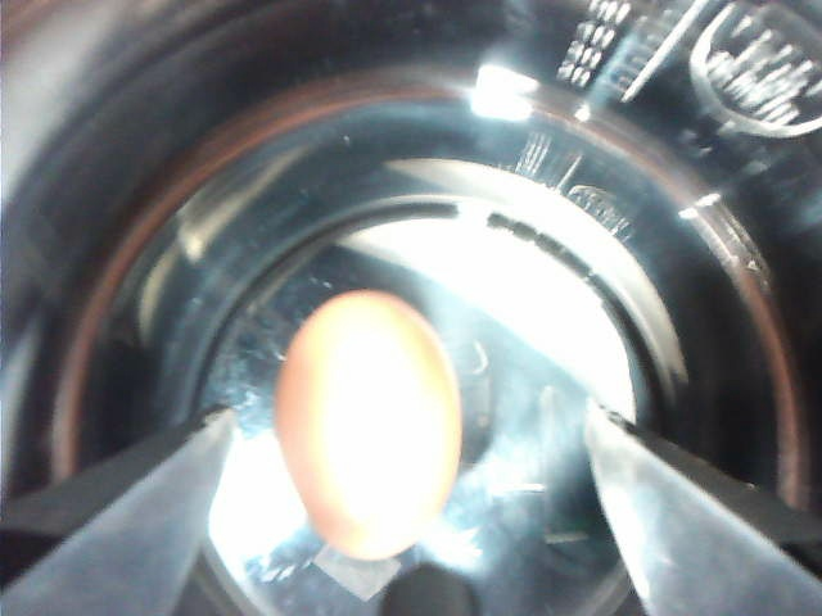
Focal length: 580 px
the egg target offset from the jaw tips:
0.01 metres to the left; 0.02 metres up; 0.02 metres back
